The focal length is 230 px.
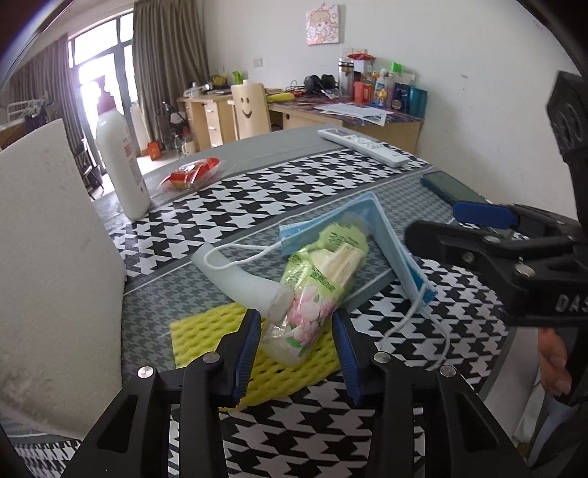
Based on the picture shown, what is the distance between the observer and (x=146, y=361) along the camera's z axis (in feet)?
0.403

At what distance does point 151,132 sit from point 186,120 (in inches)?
31.69

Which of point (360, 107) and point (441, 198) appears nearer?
point (441, 198)

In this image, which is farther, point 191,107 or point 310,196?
point 191,107

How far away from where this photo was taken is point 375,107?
0.806 m

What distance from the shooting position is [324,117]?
0.615m

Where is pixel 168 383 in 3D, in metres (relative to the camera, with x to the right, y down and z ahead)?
(-0.046, 0.046, 0.063)

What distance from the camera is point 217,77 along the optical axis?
2.022 m

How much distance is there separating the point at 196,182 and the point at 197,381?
0.269 metres

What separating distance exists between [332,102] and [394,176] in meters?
0.746

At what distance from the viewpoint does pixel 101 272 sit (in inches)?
5.13

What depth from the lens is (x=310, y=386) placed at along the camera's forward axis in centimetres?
11.9

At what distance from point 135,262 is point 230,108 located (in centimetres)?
166.8

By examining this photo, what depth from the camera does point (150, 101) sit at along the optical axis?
86.38 inches

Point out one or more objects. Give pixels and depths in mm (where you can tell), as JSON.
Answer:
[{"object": "yellow foam net", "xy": [206, 331]}, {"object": "white tube", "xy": [239, 276], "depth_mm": 158}, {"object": "houndstooth tablecloth", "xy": [294, 434], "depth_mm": 98}, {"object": "floral tissue pack", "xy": [320, 291], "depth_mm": 115}]

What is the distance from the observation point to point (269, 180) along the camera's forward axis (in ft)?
0.943

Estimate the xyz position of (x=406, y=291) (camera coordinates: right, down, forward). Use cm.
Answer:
(8.4, 2.7, 15.7)

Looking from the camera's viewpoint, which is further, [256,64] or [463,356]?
[256,64]
